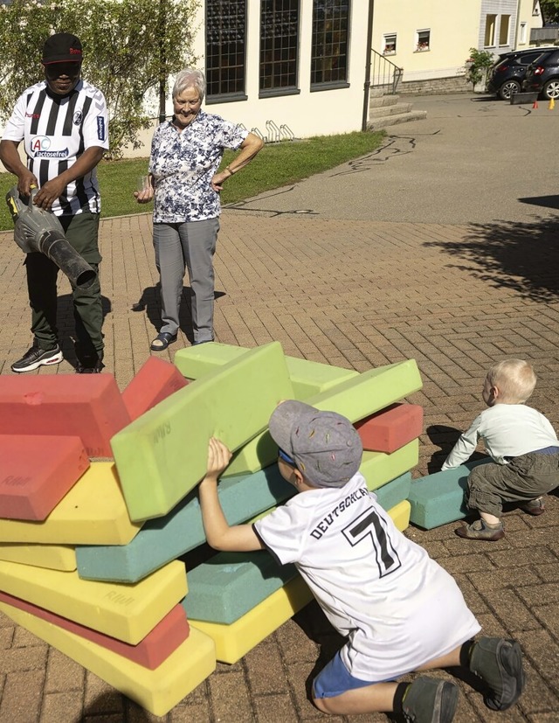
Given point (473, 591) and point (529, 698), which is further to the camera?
point (473, 591)

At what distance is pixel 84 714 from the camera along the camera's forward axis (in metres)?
2.79

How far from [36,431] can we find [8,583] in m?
0.59

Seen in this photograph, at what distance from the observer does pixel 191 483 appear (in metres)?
2.73

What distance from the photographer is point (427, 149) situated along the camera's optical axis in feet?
59.3

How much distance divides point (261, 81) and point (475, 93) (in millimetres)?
17682

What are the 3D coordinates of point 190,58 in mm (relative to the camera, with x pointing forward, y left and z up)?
(17984, 1955, 6683)

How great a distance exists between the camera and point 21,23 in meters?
16.0

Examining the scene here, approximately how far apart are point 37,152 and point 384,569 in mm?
3804

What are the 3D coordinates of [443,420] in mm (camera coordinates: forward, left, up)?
(5059, -1016, -363)

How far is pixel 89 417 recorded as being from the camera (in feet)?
9.57

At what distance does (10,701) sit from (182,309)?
5021mm

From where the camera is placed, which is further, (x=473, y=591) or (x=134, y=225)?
(x=134, y=225)

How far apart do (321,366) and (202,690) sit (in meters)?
1.61

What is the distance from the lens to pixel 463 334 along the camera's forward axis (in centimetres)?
662

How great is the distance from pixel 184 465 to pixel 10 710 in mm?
1063

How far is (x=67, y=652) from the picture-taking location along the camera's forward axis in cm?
304

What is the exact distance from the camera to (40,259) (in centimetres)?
558

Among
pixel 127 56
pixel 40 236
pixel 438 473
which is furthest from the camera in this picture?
pixel 127 56

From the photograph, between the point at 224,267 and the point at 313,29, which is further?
the point at 313,29

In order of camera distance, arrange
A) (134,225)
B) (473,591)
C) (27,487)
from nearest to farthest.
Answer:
1. (27,487)
2. (473,591)
3. (134,225)

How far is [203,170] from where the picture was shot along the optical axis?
587 centimetres

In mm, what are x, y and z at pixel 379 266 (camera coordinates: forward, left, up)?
(8820, -1082, 1030)
